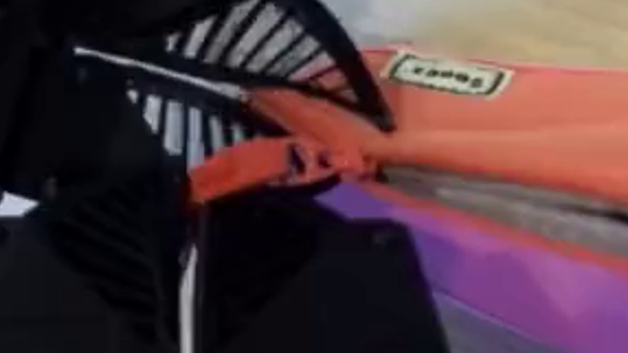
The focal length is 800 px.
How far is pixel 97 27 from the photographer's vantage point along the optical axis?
203 millimetres

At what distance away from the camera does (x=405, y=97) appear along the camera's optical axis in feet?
0.811

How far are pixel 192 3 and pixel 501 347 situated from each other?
0.528 ft

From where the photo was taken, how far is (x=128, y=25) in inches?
8.03

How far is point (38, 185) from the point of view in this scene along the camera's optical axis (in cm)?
20.0

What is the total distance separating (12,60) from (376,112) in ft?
0.337

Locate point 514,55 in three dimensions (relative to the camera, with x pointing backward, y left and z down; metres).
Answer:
(-0.303, -0.071, -0.044)

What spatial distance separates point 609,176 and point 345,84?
2.81 inches

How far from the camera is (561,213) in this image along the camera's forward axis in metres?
0.222

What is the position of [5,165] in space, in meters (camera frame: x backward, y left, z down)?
(-0.195, 0.078, -0.002)

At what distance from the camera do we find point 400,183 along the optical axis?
235mm

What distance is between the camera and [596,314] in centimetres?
22.6

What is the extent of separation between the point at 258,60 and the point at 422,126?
0.165 ft

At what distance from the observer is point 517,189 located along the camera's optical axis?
0.734 ft

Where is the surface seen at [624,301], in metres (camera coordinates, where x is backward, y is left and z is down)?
(-0.220, -0.076, 0.031)

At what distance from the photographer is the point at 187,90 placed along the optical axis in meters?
0.220
